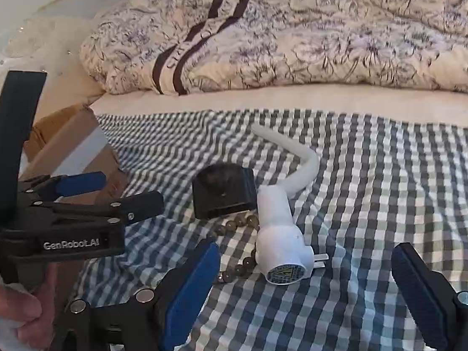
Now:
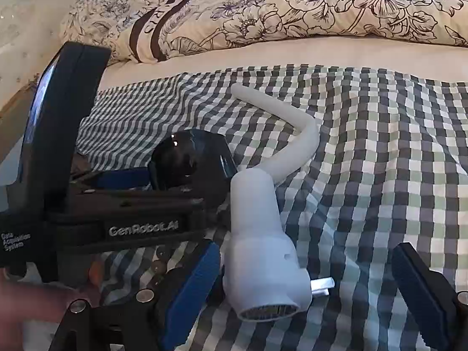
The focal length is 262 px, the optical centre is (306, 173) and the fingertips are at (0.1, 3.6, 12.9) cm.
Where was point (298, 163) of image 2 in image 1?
[304, 184]
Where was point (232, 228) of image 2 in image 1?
[260, 224]
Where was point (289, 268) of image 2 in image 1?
[300, 244]
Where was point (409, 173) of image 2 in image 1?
[381, 190]
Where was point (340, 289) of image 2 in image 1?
[332, 261]
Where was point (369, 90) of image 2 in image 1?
[357, 132]
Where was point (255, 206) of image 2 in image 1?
[275, 207]
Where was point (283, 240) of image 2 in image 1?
[295, 228]
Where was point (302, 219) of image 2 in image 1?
[307, 219]
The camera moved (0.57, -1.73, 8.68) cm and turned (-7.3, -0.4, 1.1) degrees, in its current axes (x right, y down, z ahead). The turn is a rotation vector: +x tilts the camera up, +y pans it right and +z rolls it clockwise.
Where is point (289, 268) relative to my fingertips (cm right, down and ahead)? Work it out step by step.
Same point in image 1: (300, 244)
Lens distortion: small
With the camera's turn undone = (300, 244) rotated by (7.3, 0.4, -1.1) degrees = (303, 209)
Disparity in y = 209 - 268 = -59 px
Pixels from centre = 209 - 173 = 36 px
Depth = (focal length · move down - pixels from centre · move ahead) / disparity = (262 · (-1.73) - 36 · 8.68) / (-59) = (-453.26 - 312.48) / (-59) = -765.74 / (-59) = 13.0 cm
Right of the camera ≈ -0.9 cm
Down from the camera ≈ 4.9 cm
Offset = (right, down, depth) - fingertips = (-0.9, 4.9, 13.0) - (0.1, 3.6, 12.9) = (-1.0, 1.3, 0.1) cm
Between the fingers? maybe
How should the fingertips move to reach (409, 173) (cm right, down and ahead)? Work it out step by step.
Same point in image 1: (381, 190)
Lens distortion: too large to triangulate
Depth ≈ 18.0 cm
Right of the camera ≈ 7.5 cm
Down from the camera ≈ 0.0 cm
Offset = (right, down, depth) - fingertips = (7.5, 0.0, 18.0) - (0.1, 3.6, 12.9) = (7.4, -3.6, 5.1) cm
Between the fingers? no
